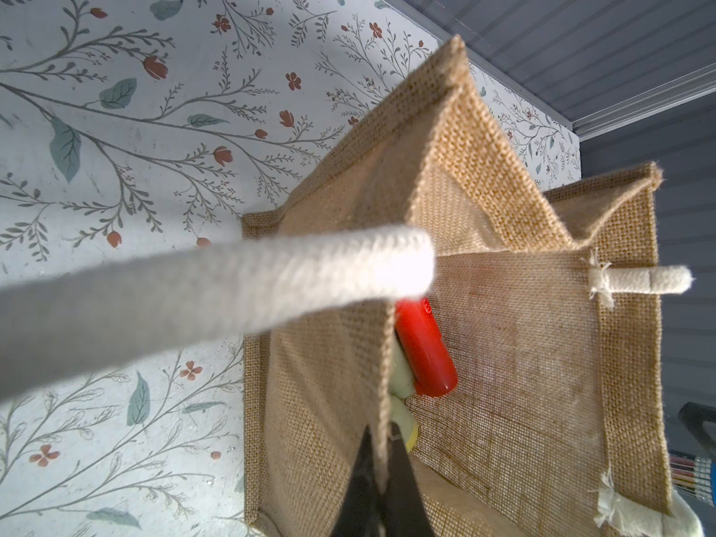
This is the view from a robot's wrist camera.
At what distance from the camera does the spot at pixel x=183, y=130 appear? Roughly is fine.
26 centimeters

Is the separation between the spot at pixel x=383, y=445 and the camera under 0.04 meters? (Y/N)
N

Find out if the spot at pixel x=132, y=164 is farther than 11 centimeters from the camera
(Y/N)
Y

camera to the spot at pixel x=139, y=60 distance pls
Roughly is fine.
25 centimeters

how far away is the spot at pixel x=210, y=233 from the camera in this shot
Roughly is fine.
27 centimeters

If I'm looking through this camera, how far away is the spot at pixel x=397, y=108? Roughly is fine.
9 centimeters

